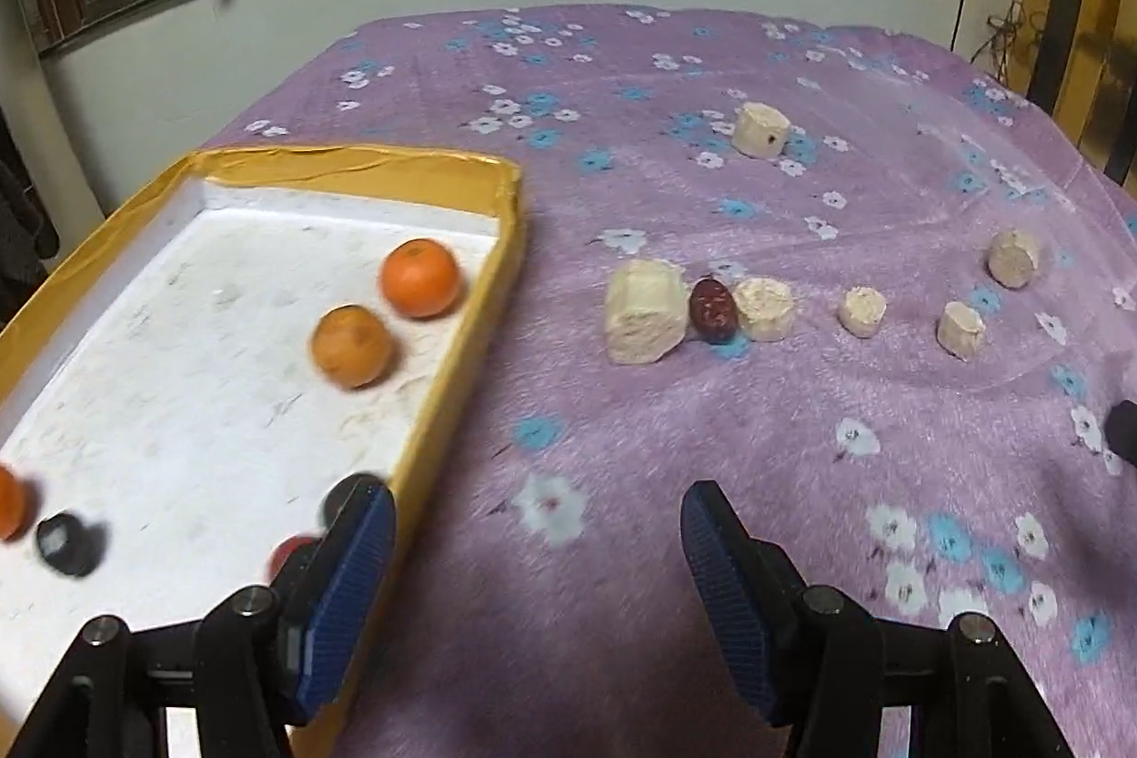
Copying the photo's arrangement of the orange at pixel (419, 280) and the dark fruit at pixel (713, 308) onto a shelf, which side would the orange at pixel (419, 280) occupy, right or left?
Left.

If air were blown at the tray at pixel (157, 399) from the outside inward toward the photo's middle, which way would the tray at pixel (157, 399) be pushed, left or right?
Right.

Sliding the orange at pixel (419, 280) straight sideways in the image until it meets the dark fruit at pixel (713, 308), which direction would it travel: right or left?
Right.

